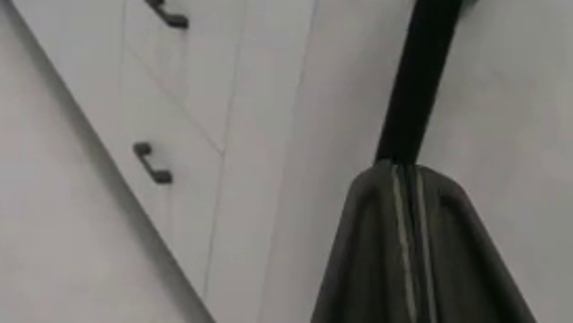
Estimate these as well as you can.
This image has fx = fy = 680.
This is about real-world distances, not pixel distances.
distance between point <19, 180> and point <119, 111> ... 286 millimetres
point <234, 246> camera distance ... 791 millimetres
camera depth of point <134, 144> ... 1050 millimetres
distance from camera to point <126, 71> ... 1099 millimetres
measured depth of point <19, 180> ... 1301 millimetres
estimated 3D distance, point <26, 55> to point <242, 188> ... 1290 millimetres
